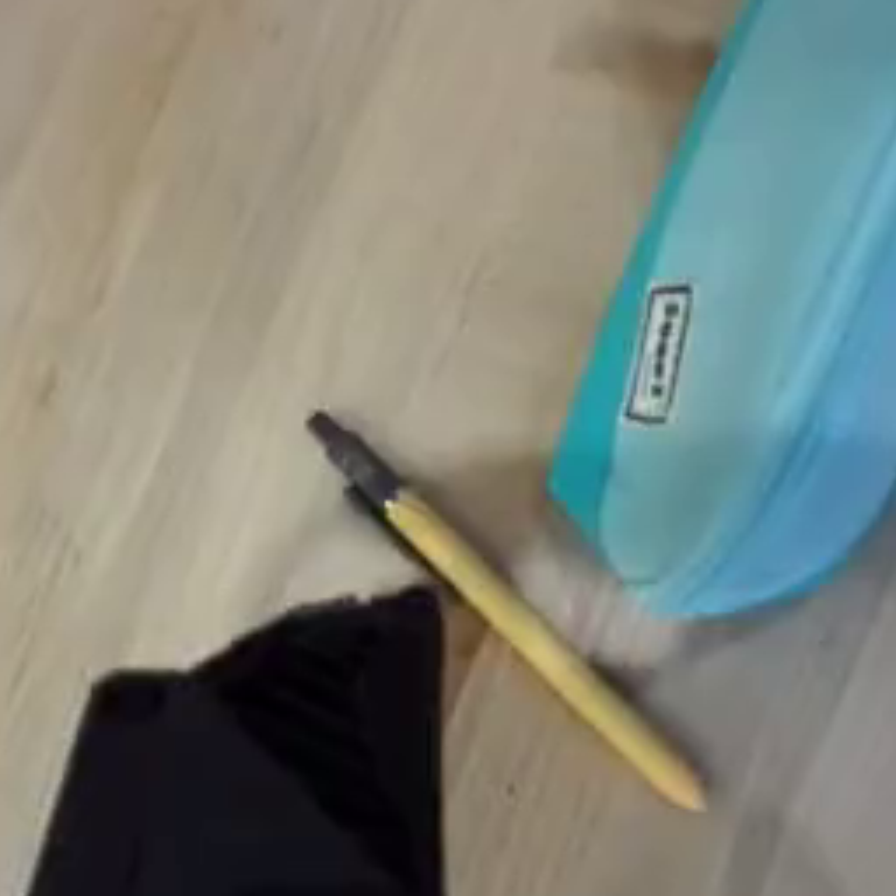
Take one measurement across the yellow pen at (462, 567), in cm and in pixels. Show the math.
Real span ≈ 14.6 cm
Edge pixels: (313, 418), (702, 807)
Apparent span = √((702 − 313)² + (807 − 418)²) = 550 px
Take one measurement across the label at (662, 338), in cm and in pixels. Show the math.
Real span ≈ 3.1 cm
Edge pixels: (646, 421), (674, 284)
Apparent span = √((674 − 646)² + (421 − 284)²) = 140 px
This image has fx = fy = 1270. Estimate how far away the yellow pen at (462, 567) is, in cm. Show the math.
Distance from the camera = focal length × real span ÷ apparent span = 1270 × 14.6 ÷ 550 = 33.7 cm
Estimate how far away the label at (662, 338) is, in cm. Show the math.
Distance from the camera = focal length × real span ÷ apparent span = 1270 × 3.1 ÷ 140 = 28.1 cm
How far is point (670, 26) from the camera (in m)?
0.349
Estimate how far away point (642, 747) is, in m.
0.328
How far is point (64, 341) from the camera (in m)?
0.372
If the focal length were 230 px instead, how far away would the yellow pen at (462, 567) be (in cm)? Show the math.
Distance from the camera = focal length × real span ÷ apparent span = 230 × 14.6 ÷ 550 = 6.1 cm
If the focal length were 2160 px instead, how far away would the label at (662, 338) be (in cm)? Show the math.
Distance from the camera = focal length × real span ÷ apparent span = 2160 × 3.1 ÷ 140 = 47.8 cm
